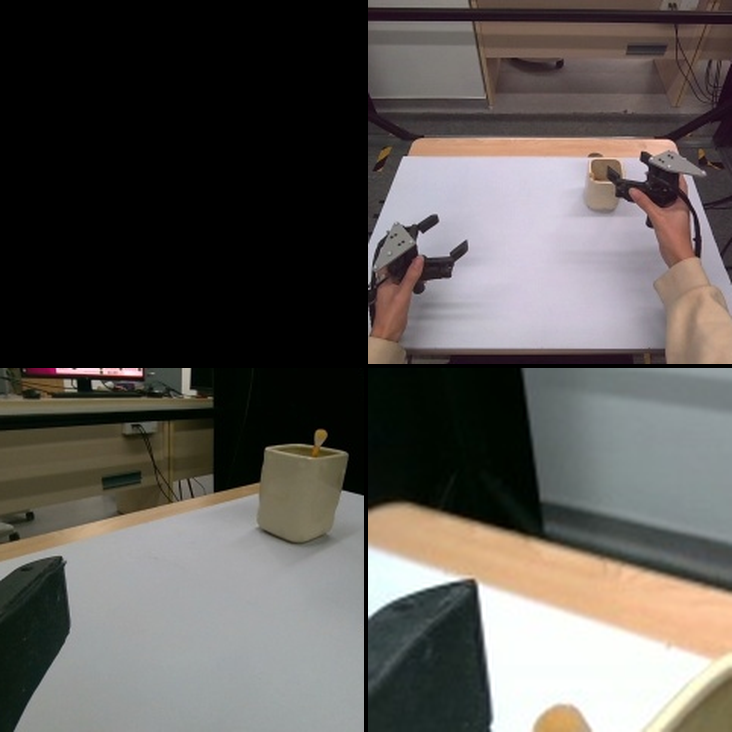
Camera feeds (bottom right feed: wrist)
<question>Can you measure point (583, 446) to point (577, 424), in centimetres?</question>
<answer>about 5.9 centimetres</answer>
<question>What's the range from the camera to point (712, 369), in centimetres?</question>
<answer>about 146.5 centimetres</answer>
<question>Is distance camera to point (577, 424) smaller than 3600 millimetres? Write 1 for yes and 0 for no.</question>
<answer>1</answer>
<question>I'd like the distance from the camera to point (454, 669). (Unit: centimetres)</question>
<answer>about 9.0 centimetres</answer>
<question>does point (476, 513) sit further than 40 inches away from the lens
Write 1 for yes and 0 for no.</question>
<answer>1</answer>
